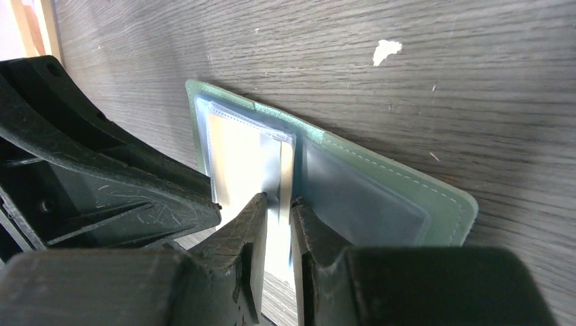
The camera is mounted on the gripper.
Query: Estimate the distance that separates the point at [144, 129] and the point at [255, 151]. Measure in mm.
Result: 183mm
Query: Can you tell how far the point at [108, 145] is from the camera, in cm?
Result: 15.5cm
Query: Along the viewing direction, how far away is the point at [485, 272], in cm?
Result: 3.3cm
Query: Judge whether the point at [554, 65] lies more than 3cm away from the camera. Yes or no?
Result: yes
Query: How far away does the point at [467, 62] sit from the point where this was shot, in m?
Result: 0.079m
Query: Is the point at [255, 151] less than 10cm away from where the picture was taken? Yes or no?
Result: no
